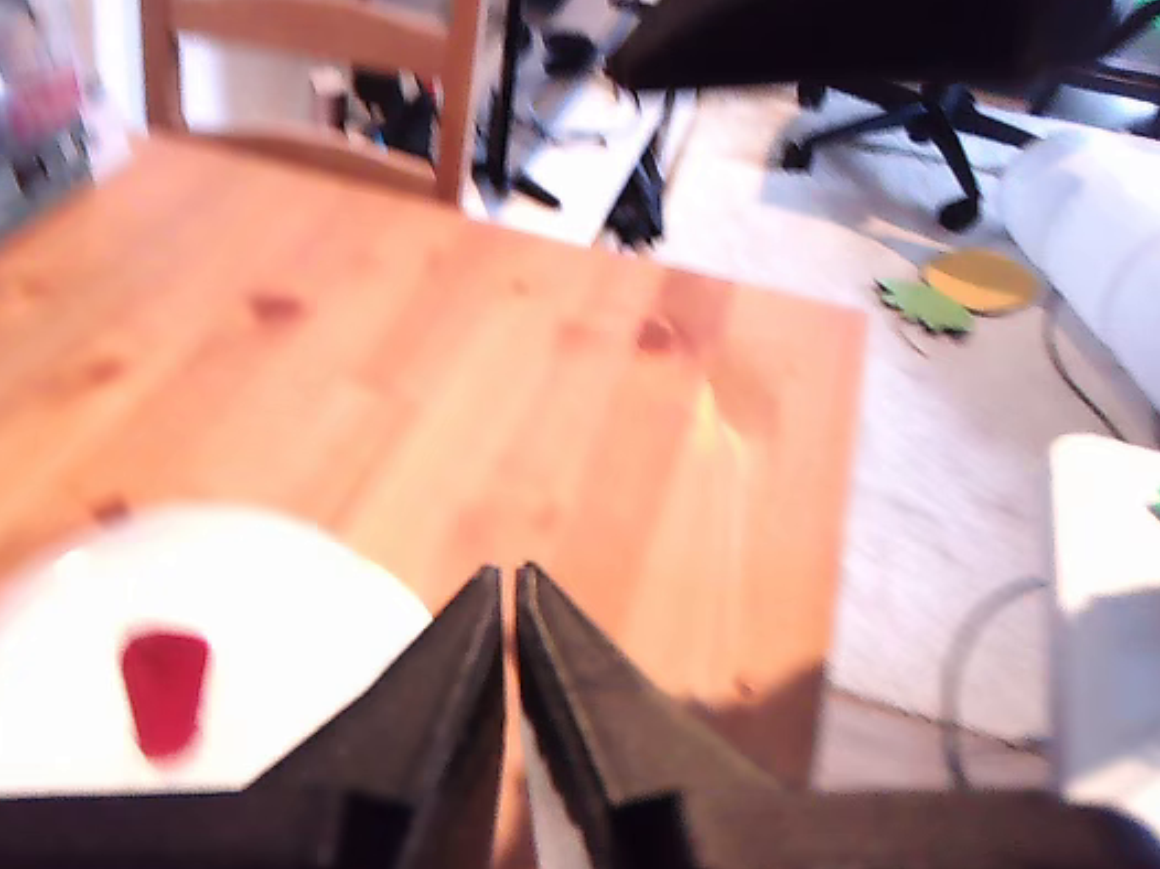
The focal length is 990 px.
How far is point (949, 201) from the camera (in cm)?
229.9
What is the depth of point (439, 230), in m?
0.689
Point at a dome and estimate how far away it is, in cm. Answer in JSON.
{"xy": [173, 720], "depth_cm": 30.0}
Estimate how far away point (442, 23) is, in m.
0.789
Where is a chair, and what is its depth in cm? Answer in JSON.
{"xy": [316, 3], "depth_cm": 82.3}
